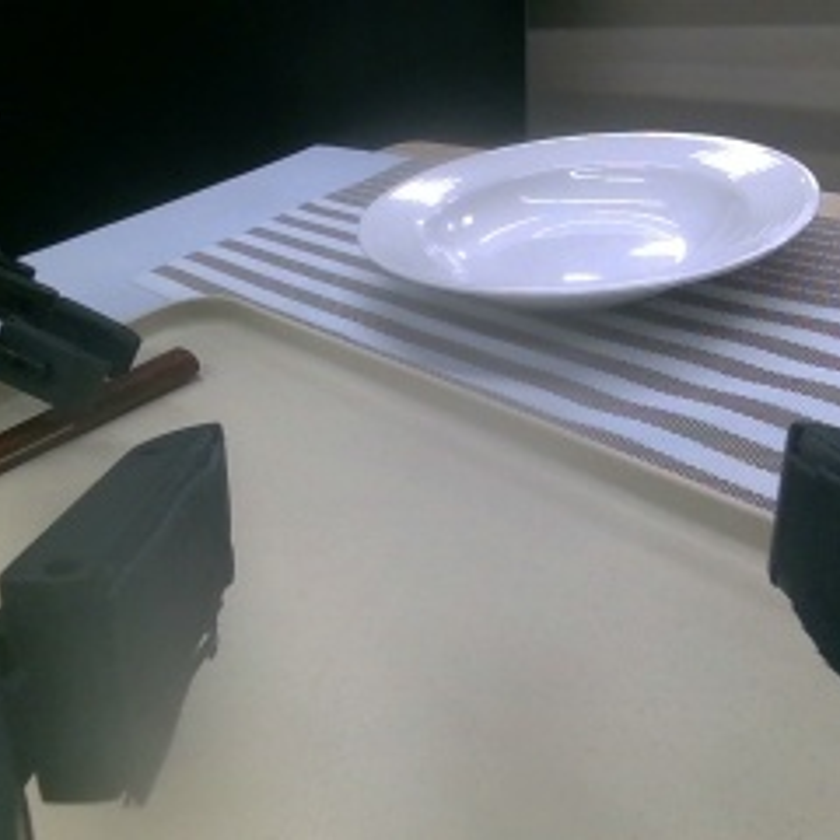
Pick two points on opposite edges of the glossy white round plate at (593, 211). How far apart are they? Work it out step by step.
Real span ≈ 20.1 cm
Edge pixels: (362, 220), (810, 220)
Span in pixels = 810 − 362 = 448 px
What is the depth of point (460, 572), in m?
0.21
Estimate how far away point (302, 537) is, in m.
0.24
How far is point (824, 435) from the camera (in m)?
0.09
